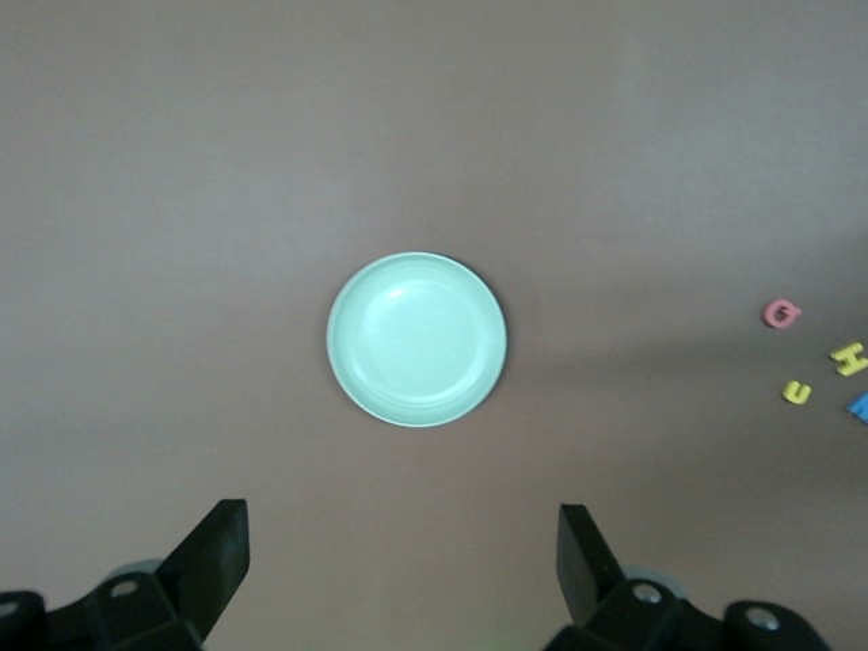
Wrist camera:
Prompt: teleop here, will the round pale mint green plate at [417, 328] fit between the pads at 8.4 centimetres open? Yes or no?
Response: No

